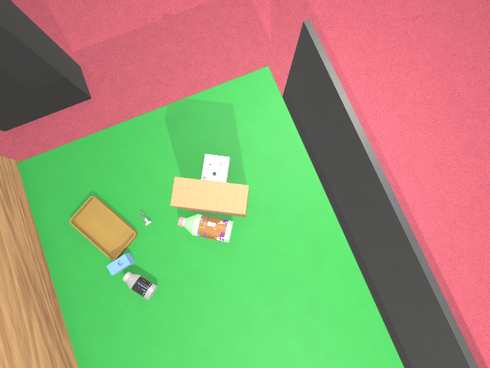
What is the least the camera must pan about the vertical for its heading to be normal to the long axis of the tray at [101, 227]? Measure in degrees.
Around 39°
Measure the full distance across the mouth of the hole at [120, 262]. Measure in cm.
Around 1.7 centimetres
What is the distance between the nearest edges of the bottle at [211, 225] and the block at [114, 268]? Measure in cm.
Around 18.2 centimetres
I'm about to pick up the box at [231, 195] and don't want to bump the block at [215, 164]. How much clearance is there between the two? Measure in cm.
Around 1.0 centimetres
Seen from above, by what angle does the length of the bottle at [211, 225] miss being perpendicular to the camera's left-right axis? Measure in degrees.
Around 76°
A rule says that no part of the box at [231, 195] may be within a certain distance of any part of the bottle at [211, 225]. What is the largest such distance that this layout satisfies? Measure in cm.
Around 0.8 centimetres
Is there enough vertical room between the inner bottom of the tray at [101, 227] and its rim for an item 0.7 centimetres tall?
Yep
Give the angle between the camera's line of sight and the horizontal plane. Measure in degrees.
Around 82°
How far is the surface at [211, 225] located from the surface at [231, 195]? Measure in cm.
Around 21.6 centimetres
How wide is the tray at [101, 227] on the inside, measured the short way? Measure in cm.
Around 10.4 centimetres
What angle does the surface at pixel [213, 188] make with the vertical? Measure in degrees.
Around 90°
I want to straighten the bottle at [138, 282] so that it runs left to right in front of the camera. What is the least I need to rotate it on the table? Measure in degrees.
Around 31°
